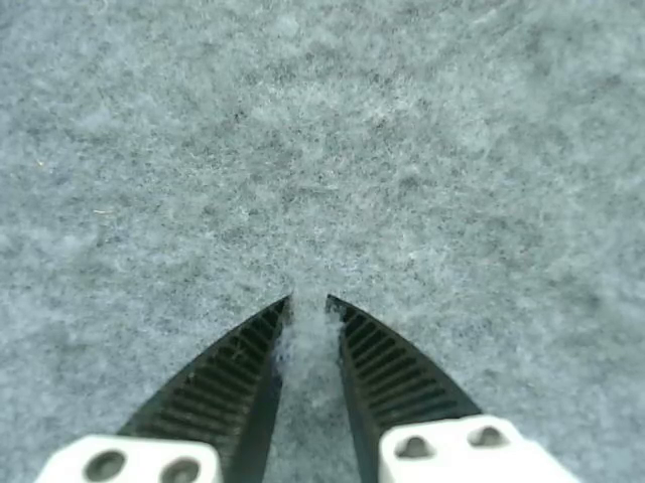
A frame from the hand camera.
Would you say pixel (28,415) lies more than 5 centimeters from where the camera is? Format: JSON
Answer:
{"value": true}
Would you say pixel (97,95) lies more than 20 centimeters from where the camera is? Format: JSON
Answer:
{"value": false}
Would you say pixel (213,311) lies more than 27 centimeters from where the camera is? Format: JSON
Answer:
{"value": false}
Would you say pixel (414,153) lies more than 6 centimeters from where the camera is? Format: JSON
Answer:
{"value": true}
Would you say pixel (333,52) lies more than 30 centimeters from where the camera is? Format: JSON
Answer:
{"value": false}
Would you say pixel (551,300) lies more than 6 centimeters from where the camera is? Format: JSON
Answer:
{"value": true}
